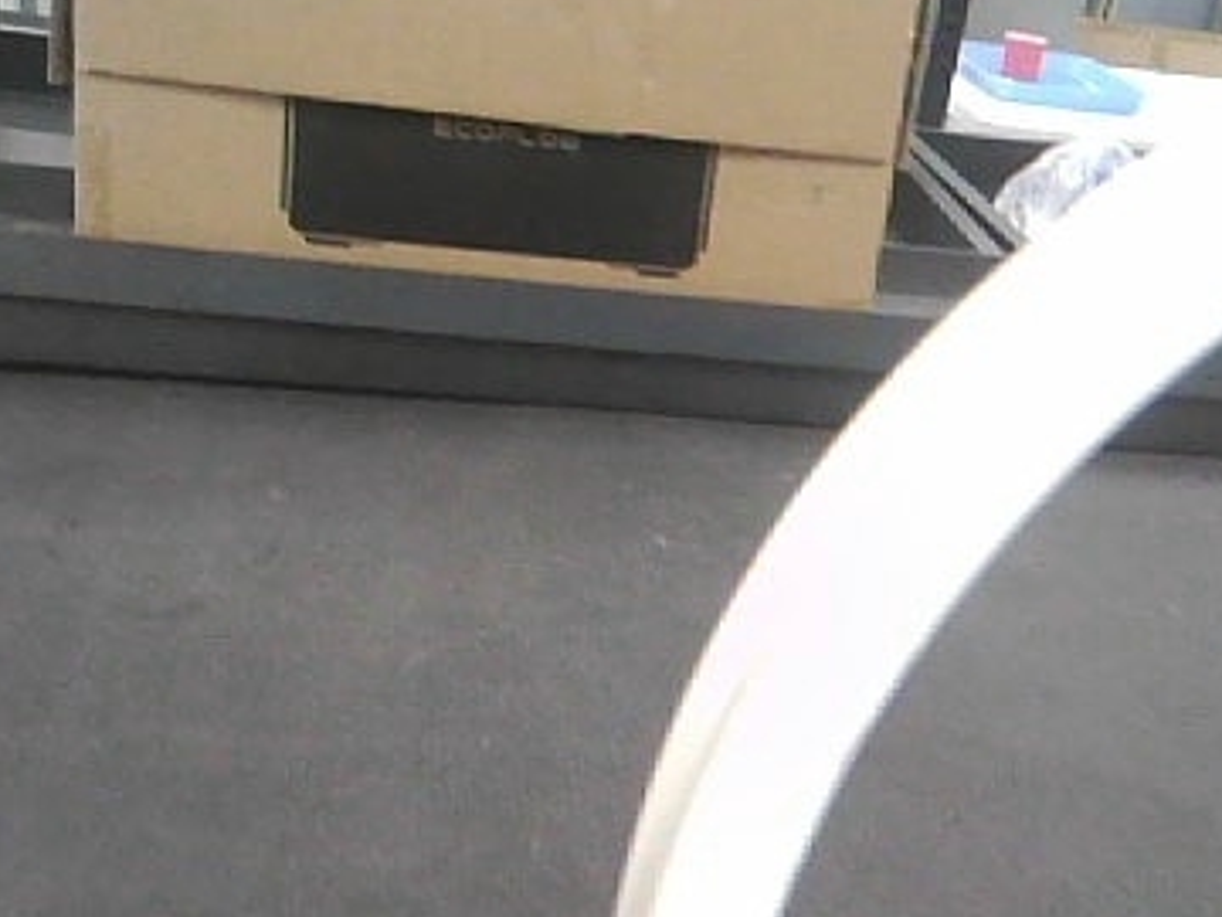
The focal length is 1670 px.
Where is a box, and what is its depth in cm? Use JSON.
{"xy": [480, 59], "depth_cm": 89.9}
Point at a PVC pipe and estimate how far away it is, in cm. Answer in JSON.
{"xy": [887, 517], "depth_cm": 9.1}
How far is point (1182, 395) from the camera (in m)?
1.015
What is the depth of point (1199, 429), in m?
1.033
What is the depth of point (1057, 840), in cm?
66.5
